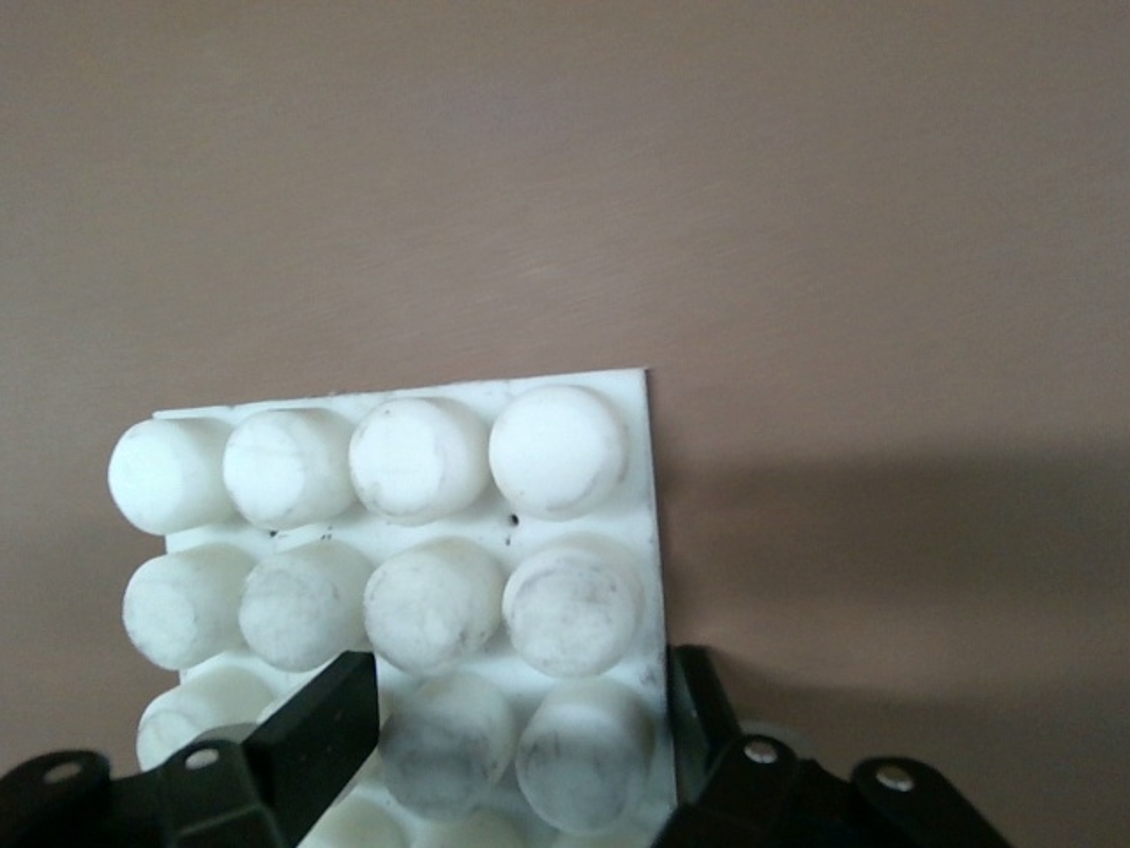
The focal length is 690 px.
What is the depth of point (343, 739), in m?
0.135
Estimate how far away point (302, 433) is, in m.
0.145
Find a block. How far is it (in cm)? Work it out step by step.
Pixel: (461, 530)
Edges: (137, 646), (661, 604)
Size in the image = sqrt((661 - 137)^2 + (646 - 604)^2) = 526 px
Physical size ≈ 12.0 cm
Distance from the camera = focal length * physical size / size in the image = 690 * 12.0 / 526 = 15.7 cm
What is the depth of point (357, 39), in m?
0.166
